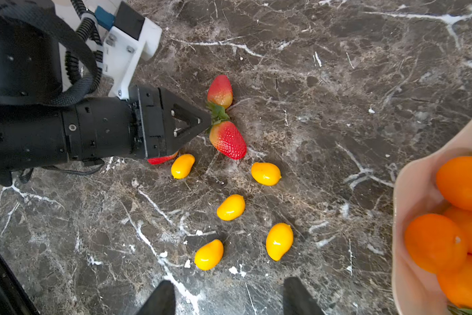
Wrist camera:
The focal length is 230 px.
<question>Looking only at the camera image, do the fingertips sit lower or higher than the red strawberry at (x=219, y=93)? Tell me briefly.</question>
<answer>In the camera image, the fingertips appear lower than the red strawberry at (x=219, y=93).</answer>
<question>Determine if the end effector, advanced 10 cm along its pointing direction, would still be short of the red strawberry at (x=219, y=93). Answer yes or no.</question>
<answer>yes</answer>
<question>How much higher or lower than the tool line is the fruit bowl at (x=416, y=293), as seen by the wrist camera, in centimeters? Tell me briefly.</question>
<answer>Approximately 8.5 cm down.</answer>
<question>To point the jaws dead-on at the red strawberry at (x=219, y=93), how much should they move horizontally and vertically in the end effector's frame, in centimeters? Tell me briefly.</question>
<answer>It needs 1.0 cm left and 2.1 cm up.</answer>
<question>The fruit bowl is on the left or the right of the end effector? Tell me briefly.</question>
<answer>The answer is right.</answer>
